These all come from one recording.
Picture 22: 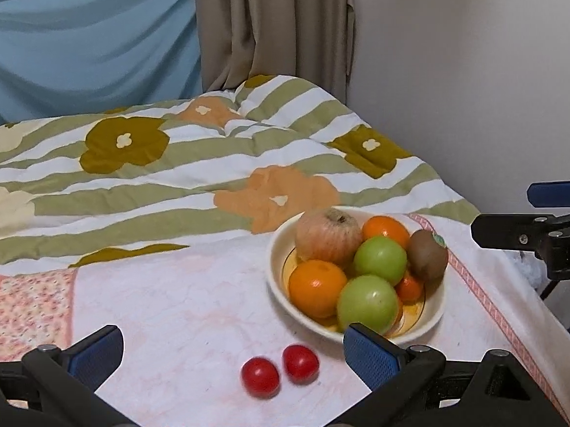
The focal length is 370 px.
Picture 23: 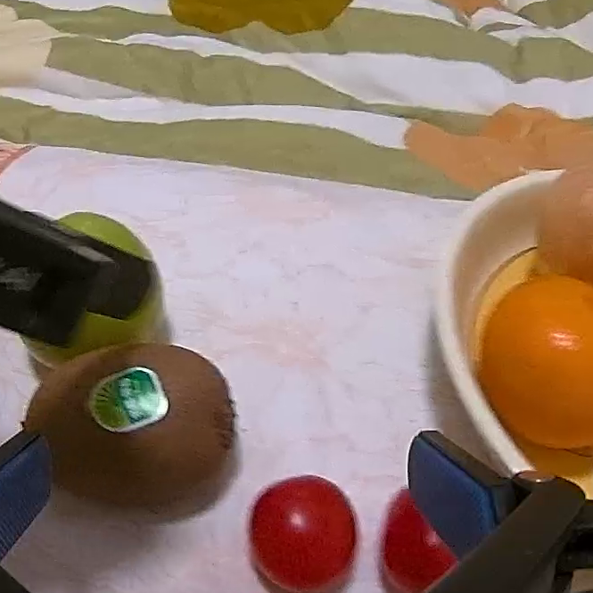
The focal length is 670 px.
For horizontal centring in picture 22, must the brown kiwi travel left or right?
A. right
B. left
B
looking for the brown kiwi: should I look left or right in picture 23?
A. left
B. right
A
